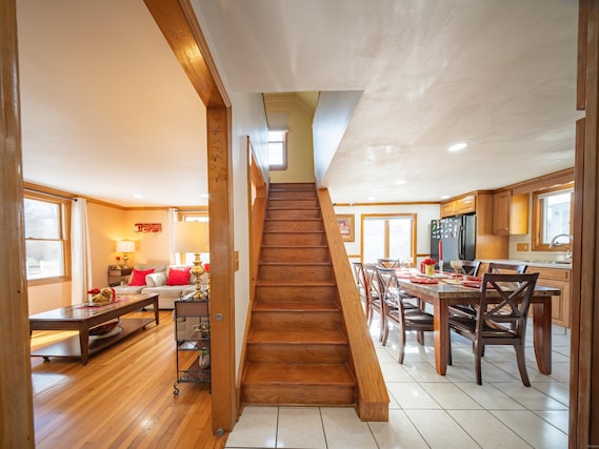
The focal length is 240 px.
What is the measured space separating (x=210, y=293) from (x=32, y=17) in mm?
1614

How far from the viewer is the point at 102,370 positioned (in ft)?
7.71

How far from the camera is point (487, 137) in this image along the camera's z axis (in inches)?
94.4

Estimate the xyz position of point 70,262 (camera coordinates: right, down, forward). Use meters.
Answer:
(-4.59, 0.76, 4.58)

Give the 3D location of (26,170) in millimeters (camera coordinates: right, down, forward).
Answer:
(-3815, -749, 3177)

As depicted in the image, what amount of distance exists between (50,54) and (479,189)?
6.05 metres

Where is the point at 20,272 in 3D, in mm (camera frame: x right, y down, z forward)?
(-466, 81, 378)

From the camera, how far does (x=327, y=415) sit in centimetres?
170

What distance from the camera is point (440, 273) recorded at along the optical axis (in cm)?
334

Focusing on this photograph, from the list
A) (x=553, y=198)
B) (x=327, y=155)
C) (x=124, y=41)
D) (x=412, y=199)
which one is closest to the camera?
(x=124, y=41)

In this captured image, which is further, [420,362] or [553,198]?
[553,198]

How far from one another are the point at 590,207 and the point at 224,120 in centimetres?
161

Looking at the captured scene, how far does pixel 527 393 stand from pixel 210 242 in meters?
2.75

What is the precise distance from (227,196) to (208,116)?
0.53 meters

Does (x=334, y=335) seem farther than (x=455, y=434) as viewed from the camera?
Yes

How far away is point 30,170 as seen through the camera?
10.4ft

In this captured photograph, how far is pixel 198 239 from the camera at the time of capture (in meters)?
2.32

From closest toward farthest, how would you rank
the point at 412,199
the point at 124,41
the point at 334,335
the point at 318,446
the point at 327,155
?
the point at 124,41 → the point at 318,446 → the point at 334,335 → the point at 327,155 → the point at 412,199

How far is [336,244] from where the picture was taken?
2.77 metres

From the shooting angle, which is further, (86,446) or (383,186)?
(383,186)

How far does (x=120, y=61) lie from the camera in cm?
137

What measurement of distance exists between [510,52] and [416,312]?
2.40 metres

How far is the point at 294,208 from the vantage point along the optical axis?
3.70m
